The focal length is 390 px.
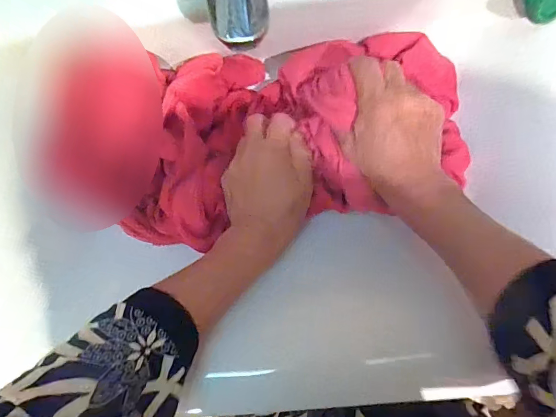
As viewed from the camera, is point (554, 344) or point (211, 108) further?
point (211, 108)

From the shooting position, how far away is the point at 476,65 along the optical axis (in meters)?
0.33

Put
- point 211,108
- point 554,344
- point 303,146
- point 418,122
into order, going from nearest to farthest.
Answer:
1. point 554,344
2. point 418,122
3. point 303,146
4. point 211,108

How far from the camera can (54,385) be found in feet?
0.68

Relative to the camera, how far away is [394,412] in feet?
1.15

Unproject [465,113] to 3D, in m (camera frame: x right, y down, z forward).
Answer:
(0.165, -0.084, 0.341)

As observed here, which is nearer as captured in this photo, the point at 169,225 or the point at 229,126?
the point at 169,225

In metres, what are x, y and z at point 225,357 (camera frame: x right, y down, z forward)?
(-0.043, 0.122, 0.316)

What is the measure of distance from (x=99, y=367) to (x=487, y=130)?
1.113 ft

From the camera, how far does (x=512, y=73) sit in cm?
30.8

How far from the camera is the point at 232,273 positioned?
30.3cm

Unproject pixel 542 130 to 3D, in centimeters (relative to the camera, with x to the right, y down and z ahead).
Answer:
(20.4, -6.0, 29.8)

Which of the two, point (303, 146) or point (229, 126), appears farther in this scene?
point (229, 126)

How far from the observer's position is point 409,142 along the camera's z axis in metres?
0.30

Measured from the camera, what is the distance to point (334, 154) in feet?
1.06

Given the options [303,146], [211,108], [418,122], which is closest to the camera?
[418,122]

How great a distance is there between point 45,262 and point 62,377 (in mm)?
162

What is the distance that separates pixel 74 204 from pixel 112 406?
0.20m

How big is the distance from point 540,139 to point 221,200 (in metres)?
0.27

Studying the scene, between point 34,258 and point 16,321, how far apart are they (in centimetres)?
5.5

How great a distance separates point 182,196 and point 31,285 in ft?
0.50

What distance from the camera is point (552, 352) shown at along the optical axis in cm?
20.0

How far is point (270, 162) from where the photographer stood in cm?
32.4
